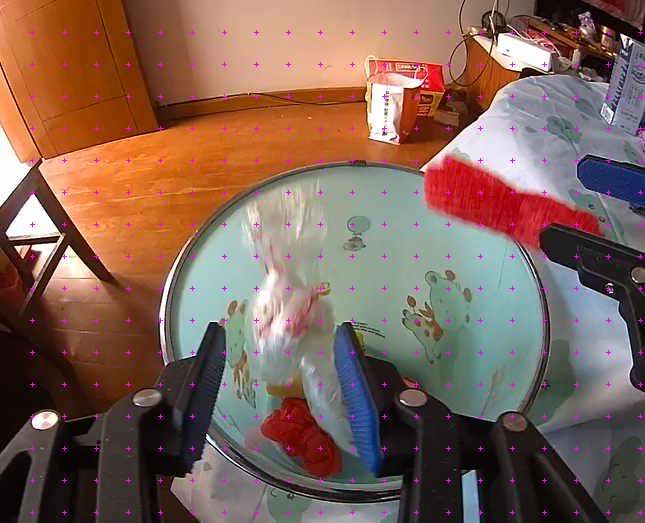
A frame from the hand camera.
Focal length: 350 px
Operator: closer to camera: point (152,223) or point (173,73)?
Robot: Point (152,223)
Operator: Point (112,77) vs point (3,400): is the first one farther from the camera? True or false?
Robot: True
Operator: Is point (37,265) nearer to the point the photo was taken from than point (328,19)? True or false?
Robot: True
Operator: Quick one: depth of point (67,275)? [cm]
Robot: 96.3 centimeters
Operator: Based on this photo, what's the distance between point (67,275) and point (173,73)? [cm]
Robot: 109.6 centimeters
